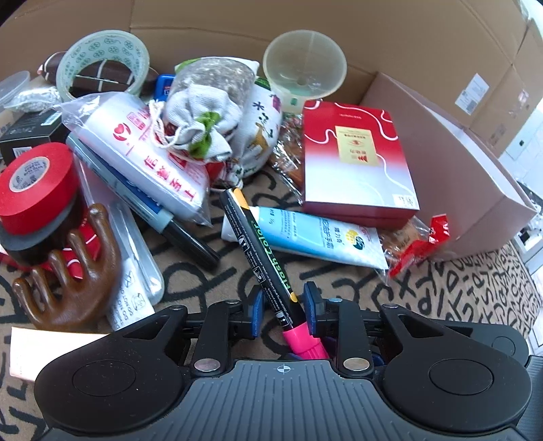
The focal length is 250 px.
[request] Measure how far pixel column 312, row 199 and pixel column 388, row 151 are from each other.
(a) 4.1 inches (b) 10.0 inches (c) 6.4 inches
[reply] a
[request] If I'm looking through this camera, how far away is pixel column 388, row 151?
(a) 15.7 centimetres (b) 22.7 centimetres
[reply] b
